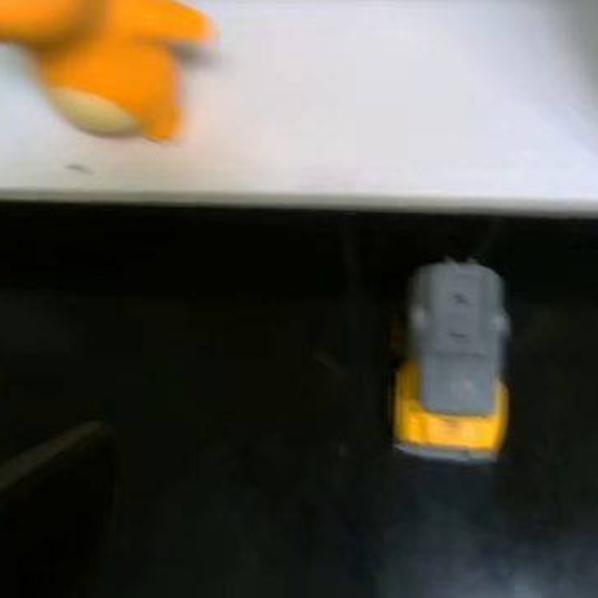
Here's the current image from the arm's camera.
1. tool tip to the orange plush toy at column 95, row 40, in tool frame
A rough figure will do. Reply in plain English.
To get to the orange plush toy at column 95, row 40: 0.12 m left, 0.07 m up and 0.18 m forward.
